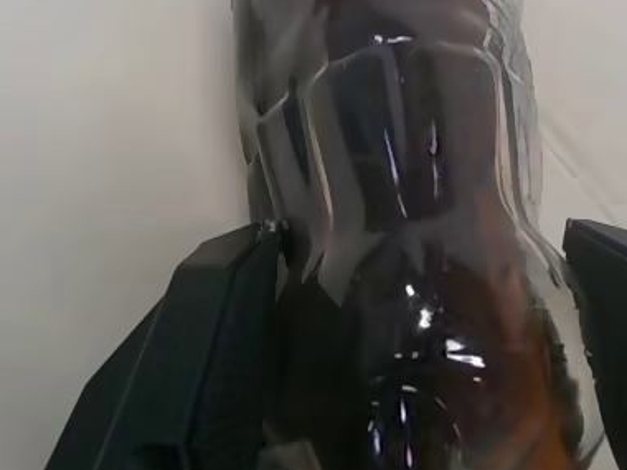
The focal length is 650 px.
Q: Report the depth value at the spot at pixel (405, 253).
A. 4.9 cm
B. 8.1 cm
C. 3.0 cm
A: B
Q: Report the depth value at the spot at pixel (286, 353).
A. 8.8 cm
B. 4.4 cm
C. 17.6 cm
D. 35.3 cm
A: A
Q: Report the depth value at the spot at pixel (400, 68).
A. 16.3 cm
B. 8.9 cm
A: B
